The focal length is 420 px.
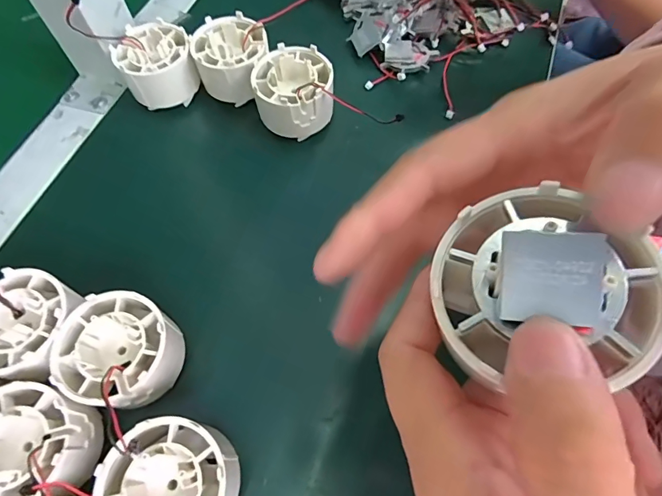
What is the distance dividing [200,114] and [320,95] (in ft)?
0.335

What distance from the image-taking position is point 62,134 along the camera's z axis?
0.305 m

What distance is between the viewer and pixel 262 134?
11.70 inches

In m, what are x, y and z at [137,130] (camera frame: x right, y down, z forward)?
(-0.139, -0.084, 0.303)

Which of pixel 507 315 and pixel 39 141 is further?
pixel 39 141

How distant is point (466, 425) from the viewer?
0.338 feet

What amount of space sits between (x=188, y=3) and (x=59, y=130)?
0.160 m

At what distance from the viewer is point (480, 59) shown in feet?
1.073

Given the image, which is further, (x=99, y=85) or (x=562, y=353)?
(x=99, y=85)

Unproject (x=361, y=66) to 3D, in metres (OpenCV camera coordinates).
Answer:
(0.023, -0.140, 0.325)

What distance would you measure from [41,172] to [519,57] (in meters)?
0.358

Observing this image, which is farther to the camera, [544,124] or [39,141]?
[39,141]

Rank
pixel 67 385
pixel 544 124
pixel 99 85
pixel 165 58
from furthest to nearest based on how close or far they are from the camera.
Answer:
pixel 99 85 → pixel 165 58 → pixel 67 385 → pixel 544 124

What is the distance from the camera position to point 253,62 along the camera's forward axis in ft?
0.897

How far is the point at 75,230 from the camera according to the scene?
0.868ft

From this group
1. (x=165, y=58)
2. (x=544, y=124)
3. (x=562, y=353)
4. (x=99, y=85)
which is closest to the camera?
(x=562, y=353)

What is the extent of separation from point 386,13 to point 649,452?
1.032 feet

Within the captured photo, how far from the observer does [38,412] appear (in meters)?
0.185

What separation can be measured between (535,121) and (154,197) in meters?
0.245

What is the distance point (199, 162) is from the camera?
0.300m

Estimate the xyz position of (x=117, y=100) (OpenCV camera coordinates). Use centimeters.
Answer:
(-16.0, -11.1, 31.6)

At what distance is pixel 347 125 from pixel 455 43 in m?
0.122

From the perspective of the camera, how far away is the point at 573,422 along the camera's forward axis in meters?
0.074
